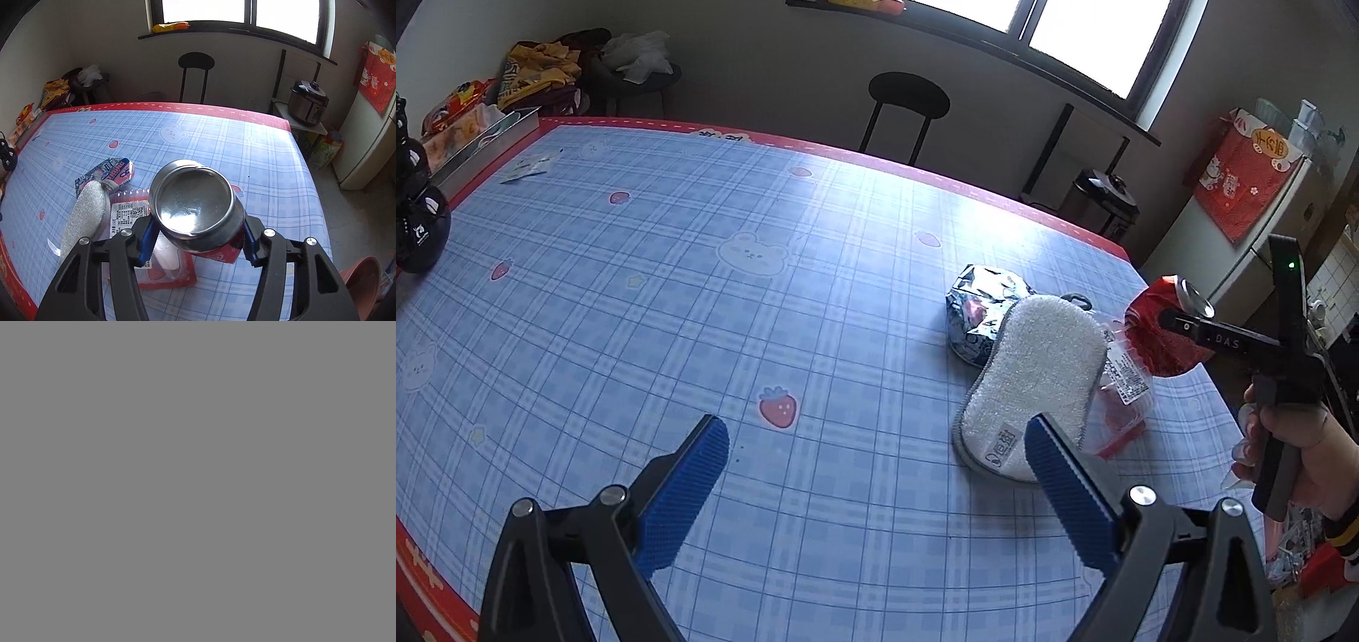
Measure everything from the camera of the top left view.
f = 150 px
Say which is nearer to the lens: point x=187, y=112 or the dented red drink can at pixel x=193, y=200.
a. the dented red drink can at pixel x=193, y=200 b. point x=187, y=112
a. the dented red drink can at pixel x=193, y=200

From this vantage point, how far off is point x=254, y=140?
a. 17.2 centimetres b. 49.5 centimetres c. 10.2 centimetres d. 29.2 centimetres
d. 29.2 centimetres

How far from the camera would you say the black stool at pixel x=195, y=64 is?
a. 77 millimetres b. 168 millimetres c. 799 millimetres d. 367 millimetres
c. 799 millimetres

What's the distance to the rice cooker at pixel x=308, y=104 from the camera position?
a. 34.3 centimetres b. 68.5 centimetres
b. 68.5 centimetres

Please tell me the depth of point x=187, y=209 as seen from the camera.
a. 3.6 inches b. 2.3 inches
a. 3.6 inches

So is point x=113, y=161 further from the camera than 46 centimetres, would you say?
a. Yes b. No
b. No

